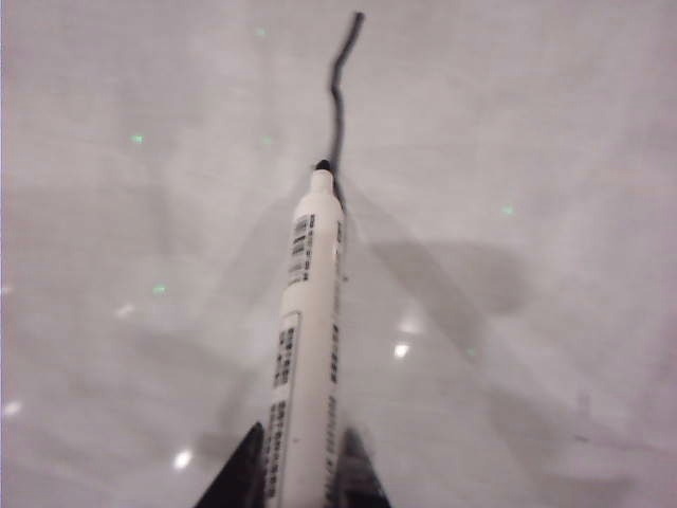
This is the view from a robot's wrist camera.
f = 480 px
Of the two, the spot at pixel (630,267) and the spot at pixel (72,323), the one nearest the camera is the spot at pixel (630,267).
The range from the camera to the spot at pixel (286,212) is 169 mm.
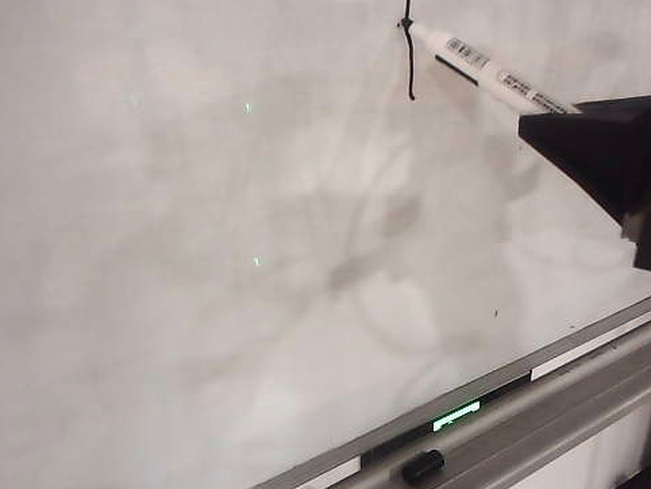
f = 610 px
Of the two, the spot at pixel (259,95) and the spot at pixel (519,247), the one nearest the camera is the spot at pixel (259,95).
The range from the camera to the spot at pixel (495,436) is 491 mm.
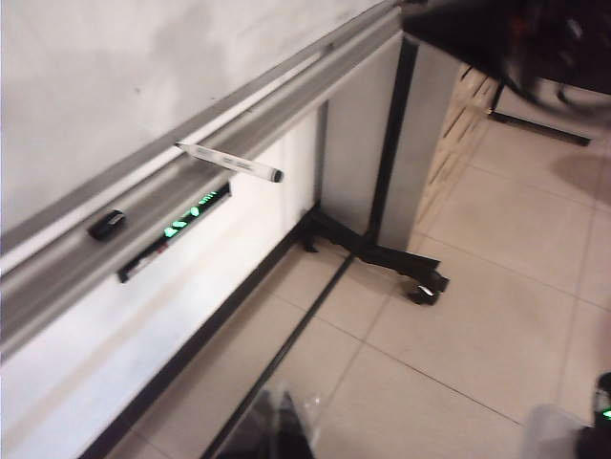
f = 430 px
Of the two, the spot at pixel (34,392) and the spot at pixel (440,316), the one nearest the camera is the spot at pixel (34,392).
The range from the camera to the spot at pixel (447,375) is 1368 mm.
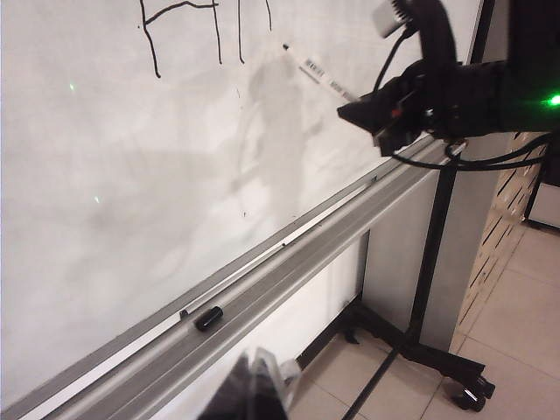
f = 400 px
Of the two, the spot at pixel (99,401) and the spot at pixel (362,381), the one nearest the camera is the spot at pixel (99,401).
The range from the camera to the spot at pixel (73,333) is 362 mm.
